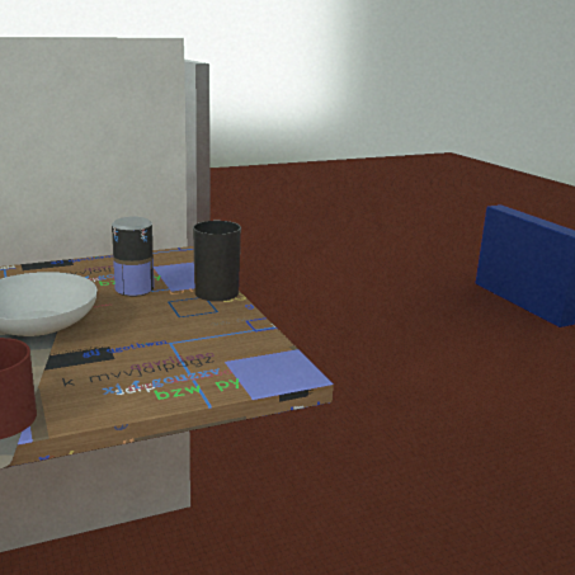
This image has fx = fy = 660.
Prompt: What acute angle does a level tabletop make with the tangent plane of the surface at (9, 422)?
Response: Around 90 degrees

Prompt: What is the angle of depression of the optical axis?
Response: Around 22 degrees

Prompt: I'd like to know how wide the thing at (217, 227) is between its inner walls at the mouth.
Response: Around 0.08m

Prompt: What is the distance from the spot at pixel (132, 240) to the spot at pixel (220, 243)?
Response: Around 0.14m

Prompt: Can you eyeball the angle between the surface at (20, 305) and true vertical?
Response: Around 59 degrees

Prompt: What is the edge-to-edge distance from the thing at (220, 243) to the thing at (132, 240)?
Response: Around 0.07m

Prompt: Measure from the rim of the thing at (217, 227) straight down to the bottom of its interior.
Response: Around 0.11m

